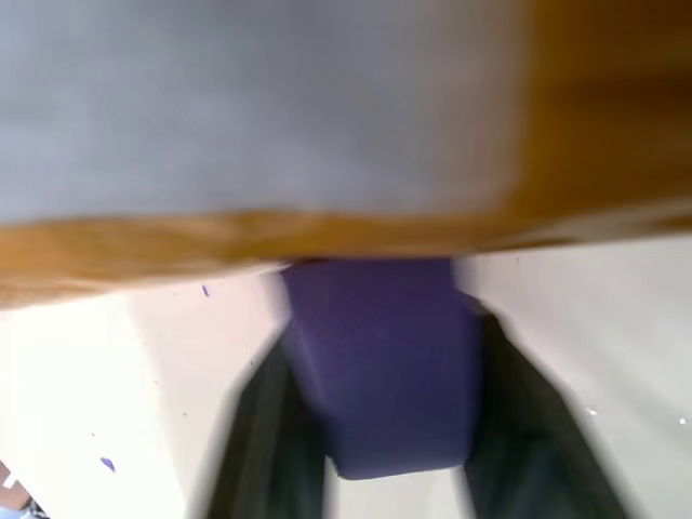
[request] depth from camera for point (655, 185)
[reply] 8.0 cm
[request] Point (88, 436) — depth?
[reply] 22.6 cm
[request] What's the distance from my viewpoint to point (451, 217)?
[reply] 8.1 cm
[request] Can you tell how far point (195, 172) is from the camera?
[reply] 8.5 cm
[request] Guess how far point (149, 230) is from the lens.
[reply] 9.3 cm
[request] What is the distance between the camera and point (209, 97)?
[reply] 8.0 cm
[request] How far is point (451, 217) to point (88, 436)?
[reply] 23.8 cm
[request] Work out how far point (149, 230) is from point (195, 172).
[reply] 1.9 cm
